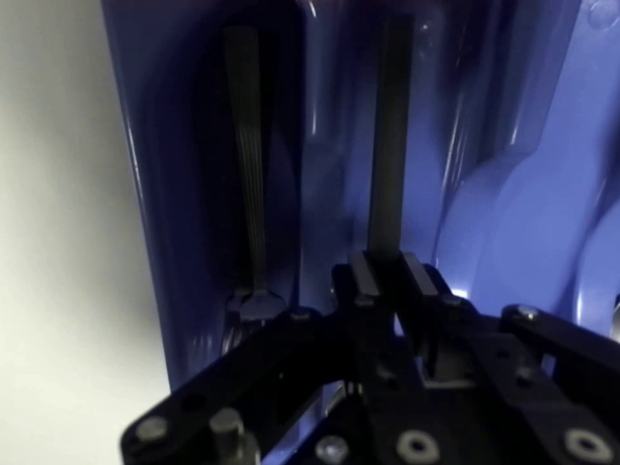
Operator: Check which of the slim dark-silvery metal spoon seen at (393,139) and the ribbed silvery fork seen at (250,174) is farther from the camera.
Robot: The ribbed silvery fork.
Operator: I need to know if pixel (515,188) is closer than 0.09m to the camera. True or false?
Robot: False.
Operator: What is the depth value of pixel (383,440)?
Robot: Roughly 0.07m.
